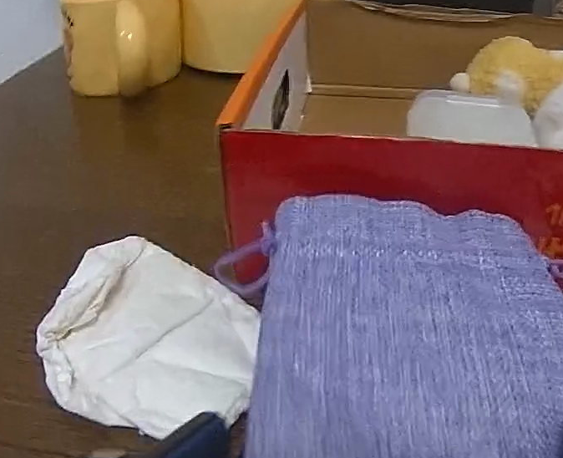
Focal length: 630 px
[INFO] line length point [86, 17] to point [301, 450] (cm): 38.3
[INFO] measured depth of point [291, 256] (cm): 18.9
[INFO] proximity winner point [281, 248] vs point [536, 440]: point [536, 440]
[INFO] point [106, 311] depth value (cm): 23.2
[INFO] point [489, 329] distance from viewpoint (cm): 15.6
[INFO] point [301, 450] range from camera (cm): 14.0
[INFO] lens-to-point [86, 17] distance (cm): 42.6
